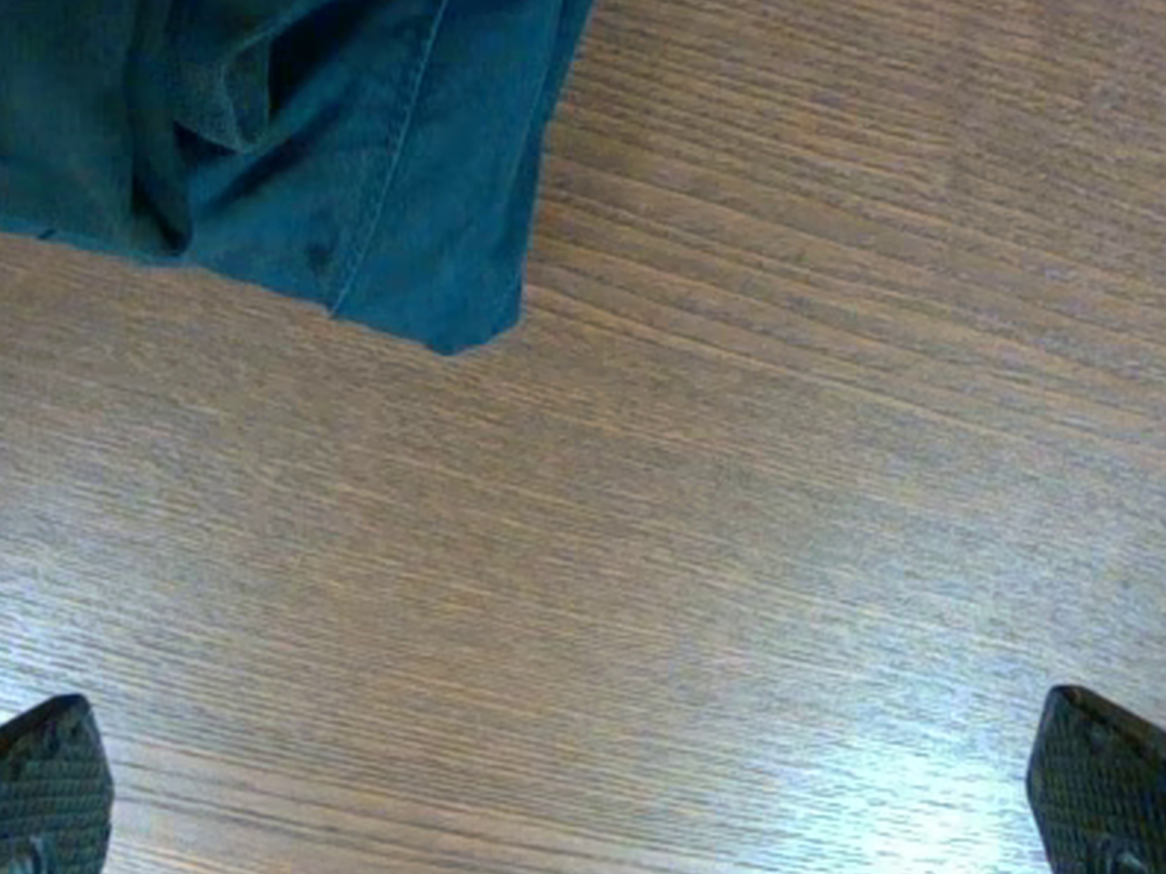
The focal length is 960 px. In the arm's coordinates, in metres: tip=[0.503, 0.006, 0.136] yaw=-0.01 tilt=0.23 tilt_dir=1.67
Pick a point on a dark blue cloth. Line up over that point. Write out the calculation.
Dark blue cloth: at (75, 22)
Where the gripper would land: (589, 413)
Gap right in the image ≈ -0.080 m
Gap up in the image ≈ 0.078 m
Image right, in the arm's axes = (cos(yaw), sin(yaw)) = (cos(-0.01), sin(-0.01)) = (1.000, -0.010)
Image up, in the arm's axes = (-sin(yaw), cos(yaw)) = (0.010, 1.000)
Move = gap right × image right + gap up × image up = -0.080 × (1.000, -0.010) + 0.078 × (0.010, 1.000) = (-0.079, 0.079) m
New position = tip + move = (0.503, 0.006) + (-0.079, 0.079) = (0.424, 0.085) m
Distance to move = √((-0.079)² + 0.079²) = 0.112 m
Lined up already (within 0.02 m)? 0.112 ≥ 0.02, so no
